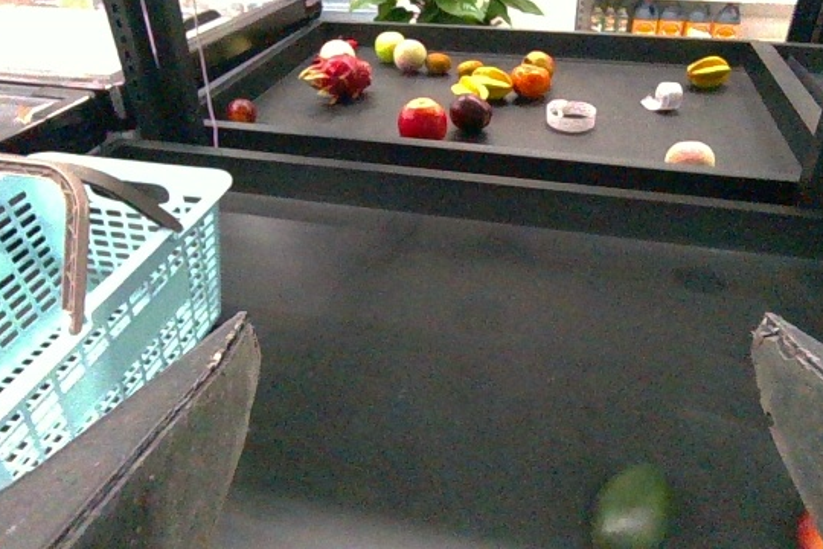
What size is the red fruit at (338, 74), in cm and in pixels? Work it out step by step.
Real size ≈ 11.2 cm
Endpoints: (322, 58), (359, 95)
Apparent size = √((359 - 322)² + (95 - 58)²) = 52 px
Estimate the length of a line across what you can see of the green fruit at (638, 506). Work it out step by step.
Real size ≈ 5.9 cm
Endpoints: (595, 506), (669, 506)
Apparent size = 669 - 595 = 74 px
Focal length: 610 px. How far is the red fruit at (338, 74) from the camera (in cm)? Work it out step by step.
Depth = focal length × real size / apparent size = 610 × 11.2 / 52 = 131.4 cm
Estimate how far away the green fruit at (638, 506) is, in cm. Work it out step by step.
Depth = focal length × real size / apparent size = 610 × 5.9 / 74 = 48.6 cm
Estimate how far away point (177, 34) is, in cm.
99.1
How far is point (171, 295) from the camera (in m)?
0.590
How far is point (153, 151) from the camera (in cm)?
98.8
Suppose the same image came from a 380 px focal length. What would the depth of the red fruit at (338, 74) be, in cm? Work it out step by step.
Depth = focal length × real size / apparent size = 380 × 11.2 / 52 = 81.8 cm
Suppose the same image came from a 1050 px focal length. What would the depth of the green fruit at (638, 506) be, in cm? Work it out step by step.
Depth = focal length × real size / apparent size = 1050 × 5.9 / 74 = 83.7 cm
